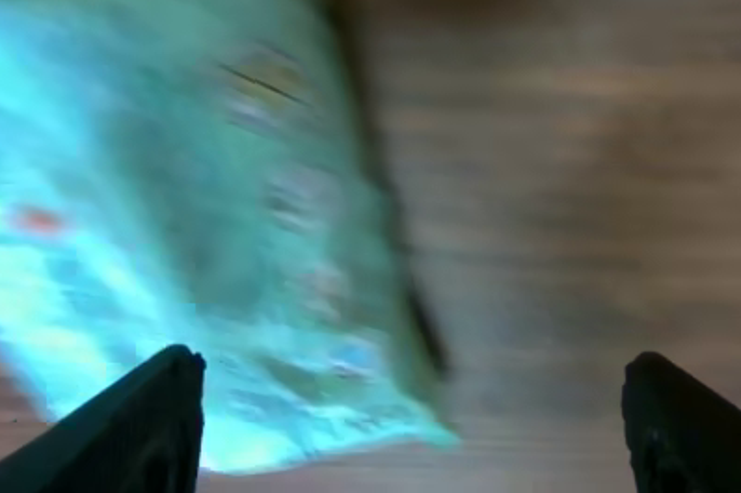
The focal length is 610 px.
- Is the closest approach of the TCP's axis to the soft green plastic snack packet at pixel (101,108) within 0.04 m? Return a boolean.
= false
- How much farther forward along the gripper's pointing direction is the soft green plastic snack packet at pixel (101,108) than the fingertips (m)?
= 0.011
